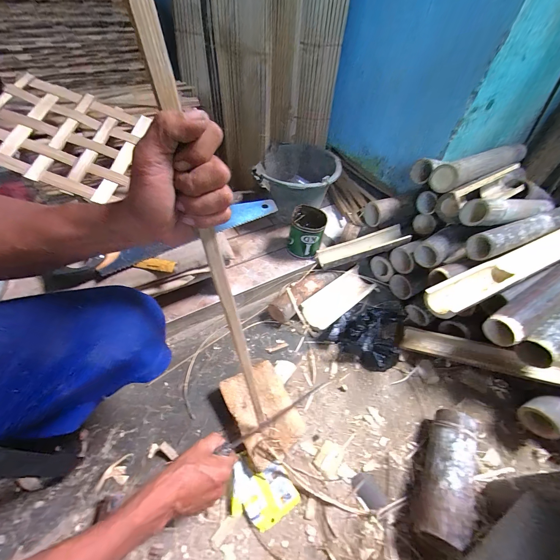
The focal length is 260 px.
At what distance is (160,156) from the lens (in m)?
0.200

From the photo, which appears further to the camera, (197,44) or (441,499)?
(197,44)

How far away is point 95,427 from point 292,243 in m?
0.593

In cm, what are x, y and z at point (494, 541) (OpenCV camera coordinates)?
(28.4, 34.6, 34.6)

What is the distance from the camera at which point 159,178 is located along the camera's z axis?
8.11 inches

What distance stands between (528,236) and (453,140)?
0.319 metres

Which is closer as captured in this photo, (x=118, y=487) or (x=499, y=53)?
(x=118, y=487)

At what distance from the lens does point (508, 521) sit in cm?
36.3

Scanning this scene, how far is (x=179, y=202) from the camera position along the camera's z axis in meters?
0.236

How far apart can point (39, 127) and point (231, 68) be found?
484 mm

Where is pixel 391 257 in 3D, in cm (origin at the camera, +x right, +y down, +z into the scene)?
(30.4, -6.0, 71.3)

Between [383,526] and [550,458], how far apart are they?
1.177 ft

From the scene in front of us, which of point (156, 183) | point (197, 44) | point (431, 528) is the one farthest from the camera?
point (197, 44)

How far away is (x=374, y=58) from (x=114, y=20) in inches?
29.75

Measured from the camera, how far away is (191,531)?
0.418m

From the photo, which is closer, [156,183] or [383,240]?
[156,183]

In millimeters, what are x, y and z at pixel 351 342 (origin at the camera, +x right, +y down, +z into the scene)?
(161, 141, 591)

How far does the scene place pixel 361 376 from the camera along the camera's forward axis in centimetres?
59.8

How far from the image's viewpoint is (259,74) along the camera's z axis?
679 millimetres

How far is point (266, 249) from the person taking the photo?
0.769 m

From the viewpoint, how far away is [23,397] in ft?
0.931

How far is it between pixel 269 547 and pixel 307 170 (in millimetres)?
904

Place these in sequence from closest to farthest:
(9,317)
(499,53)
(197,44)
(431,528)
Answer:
(9,317) < (431,528) < (499,53) < (197,44)
